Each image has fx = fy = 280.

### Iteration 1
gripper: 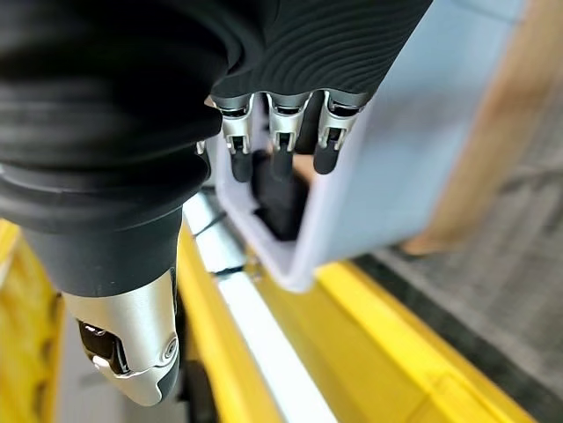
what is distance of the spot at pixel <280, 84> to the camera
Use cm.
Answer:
Approx. 9.1 centimetres.
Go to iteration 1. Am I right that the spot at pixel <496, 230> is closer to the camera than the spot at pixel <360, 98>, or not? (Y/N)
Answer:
N.

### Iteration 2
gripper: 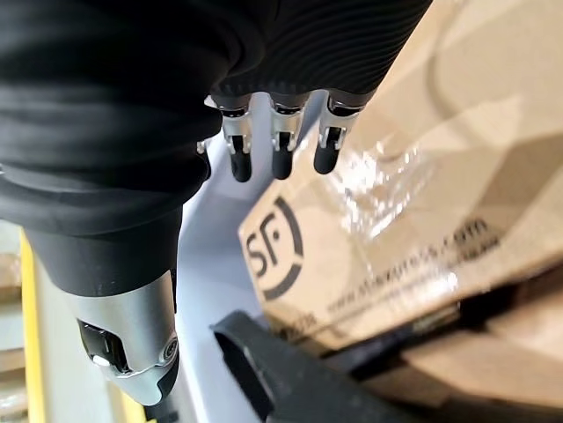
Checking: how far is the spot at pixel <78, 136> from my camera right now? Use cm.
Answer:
Approx. 4.6 centimetres.
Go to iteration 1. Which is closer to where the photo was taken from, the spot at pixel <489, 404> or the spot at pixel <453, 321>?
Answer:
The spot at pixel <489, 404>.
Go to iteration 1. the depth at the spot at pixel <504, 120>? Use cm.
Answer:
Approx. 46.1 centimetres.
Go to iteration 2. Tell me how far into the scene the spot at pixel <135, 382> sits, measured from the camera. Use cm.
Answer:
Approx. 8.7 centimetres.
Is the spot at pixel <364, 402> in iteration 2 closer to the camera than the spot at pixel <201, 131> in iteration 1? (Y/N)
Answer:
N.
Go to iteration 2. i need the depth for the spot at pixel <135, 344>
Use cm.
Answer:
Approx. 7.9 centimetres.
